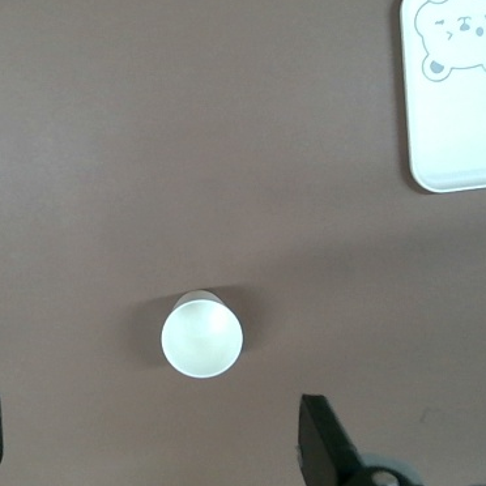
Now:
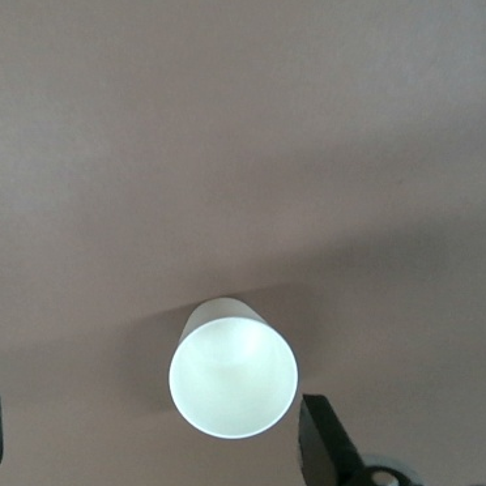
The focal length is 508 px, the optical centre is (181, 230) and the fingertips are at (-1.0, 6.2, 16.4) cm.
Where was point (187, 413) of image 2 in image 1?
[173, 363]
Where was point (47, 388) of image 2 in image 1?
[75, 347]
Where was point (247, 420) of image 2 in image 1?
[210, 368]
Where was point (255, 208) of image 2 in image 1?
[226, 230]
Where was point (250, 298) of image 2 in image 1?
[218, 292]
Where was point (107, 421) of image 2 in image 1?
[117, 372]
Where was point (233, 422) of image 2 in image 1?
[201, 369]
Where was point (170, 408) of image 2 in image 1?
[161, 363]
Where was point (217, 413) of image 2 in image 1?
[192, 364]
